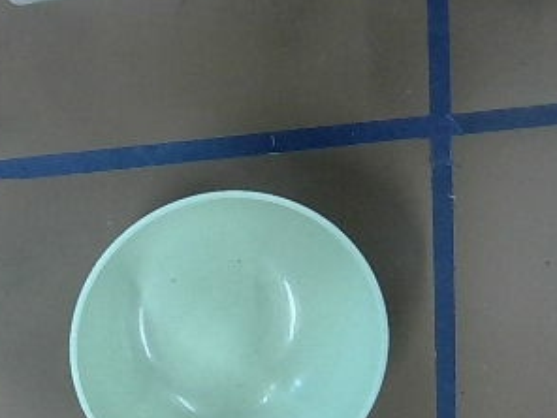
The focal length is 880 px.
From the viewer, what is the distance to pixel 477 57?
0.421m

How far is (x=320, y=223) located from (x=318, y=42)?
92 millimetres

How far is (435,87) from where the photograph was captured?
0.420m

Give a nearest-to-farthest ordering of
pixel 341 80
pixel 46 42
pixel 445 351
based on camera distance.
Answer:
pixel 46 42 < pixel 341 80 < pixel 445 351

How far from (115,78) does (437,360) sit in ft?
0.681

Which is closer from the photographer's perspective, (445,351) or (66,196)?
(66,196)

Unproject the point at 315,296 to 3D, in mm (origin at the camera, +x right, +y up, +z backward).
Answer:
(17, -40, -404)

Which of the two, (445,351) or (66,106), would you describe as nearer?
(66,106)

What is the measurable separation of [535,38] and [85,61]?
0.204 meters

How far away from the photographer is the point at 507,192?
17.07 inches

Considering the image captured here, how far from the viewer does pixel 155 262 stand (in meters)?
0.402

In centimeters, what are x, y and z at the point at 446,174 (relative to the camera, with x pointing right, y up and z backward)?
(7.8, 1.6, -42.8)

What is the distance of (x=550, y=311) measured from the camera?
0.447m

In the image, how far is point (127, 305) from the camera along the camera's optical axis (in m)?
0.398

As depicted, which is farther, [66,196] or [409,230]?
[409,230]

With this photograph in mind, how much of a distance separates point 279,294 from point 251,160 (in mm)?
64

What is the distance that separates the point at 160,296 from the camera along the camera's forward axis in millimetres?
409

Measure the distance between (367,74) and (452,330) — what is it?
131mm

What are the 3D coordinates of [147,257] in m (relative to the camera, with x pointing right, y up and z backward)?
(-0.060, -0.022, -0.398)

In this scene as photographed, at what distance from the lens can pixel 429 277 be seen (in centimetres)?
43.4

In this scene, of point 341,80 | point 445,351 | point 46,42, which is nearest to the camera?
point 46,42

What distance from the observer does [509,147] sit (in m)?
0.430

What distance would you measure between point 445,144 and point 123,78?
152 millimetres
